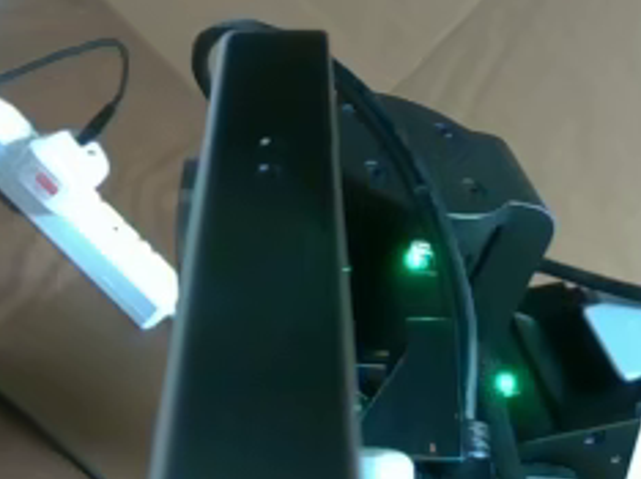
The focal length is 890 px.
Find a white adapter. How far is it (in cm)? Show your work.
Pixel: (45, 168)
Endpoints: (44, 234), (109, 167)
Span in the image = sqrt((109 - 44)^2 + (234 - 167)^2) = 93 px
Physical span: about 6.6 cm
Distance from the camera = focal length * physical span / span in the image = 890 * 6.6 / 93 = 63.2 cm
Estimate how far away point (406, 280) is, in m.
0.214
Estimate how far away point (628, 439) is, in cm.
27.6
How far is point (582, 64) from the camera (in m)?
0.910
